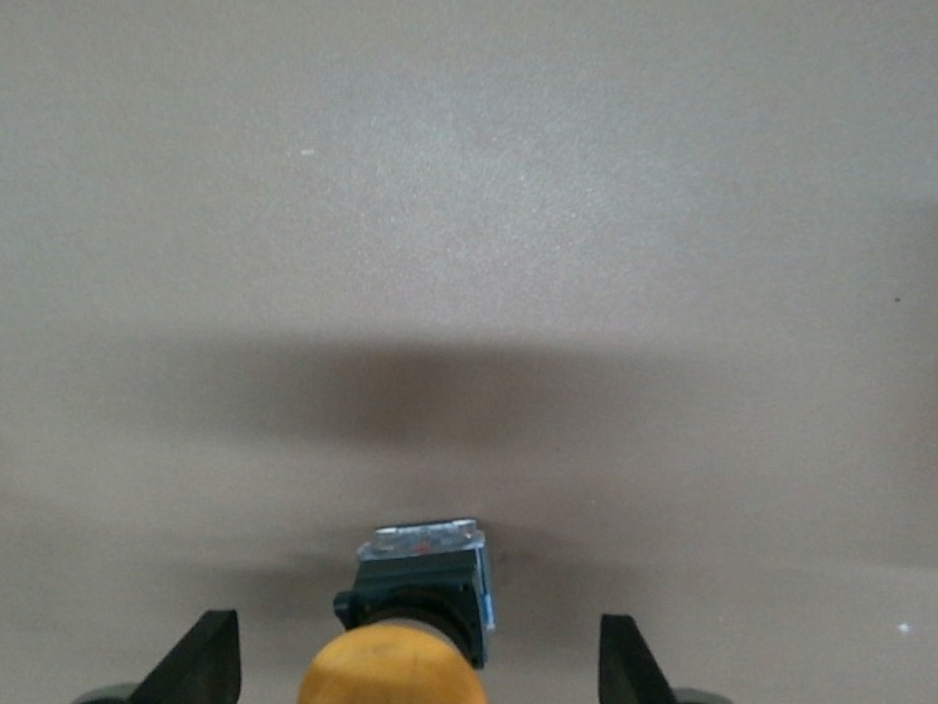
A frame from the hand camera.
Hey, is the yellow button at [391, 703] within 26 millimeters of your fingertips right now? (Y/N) N
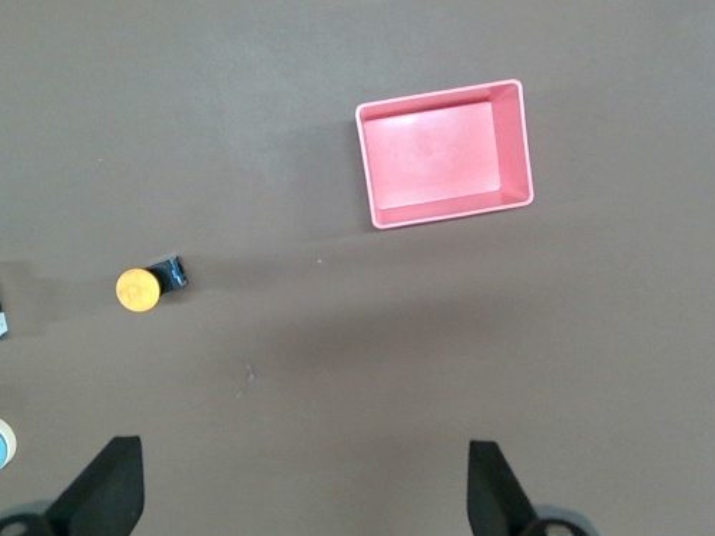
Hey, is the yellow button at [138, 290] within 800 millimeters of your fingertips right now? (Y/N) Y
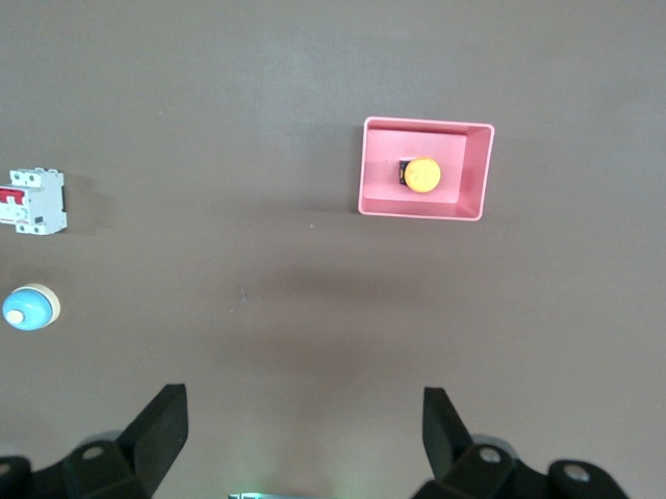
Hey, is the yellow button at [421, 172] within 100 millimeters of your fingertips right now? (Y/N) N
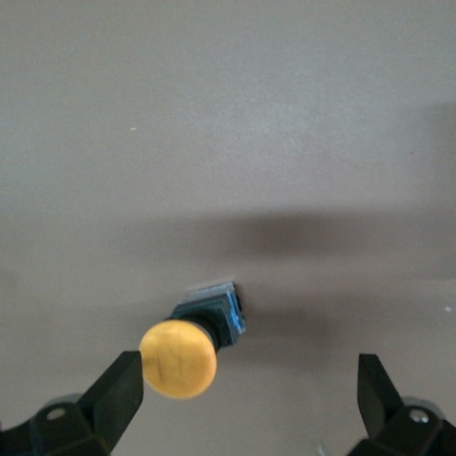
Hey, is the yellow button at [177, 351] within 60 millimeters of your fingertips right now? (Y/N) Y
